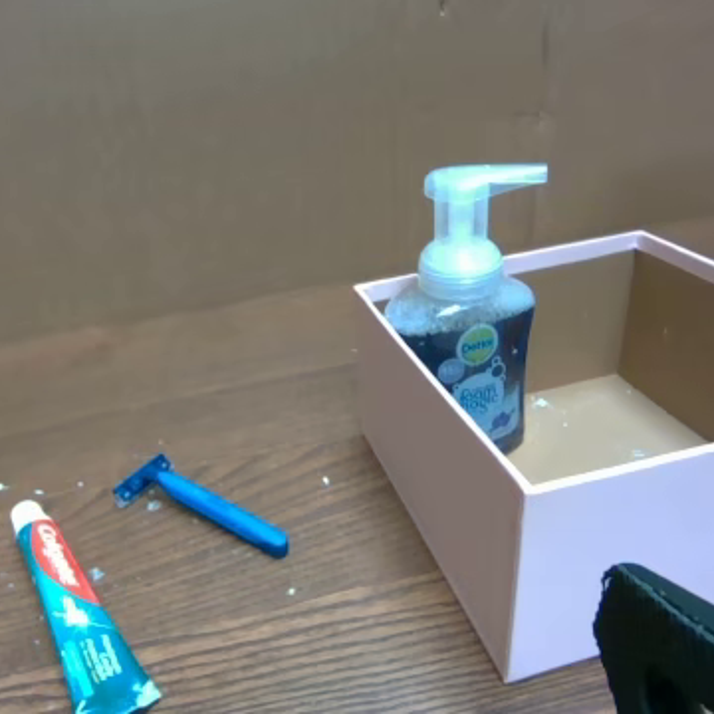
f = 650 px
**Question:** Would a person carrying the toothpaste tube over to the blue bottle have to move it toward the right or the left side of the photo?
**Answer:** right

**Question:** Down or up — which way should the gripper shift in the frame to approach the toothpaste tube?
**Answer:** down

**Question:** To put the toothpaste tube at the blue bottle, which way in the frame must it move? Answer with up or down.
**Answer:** up

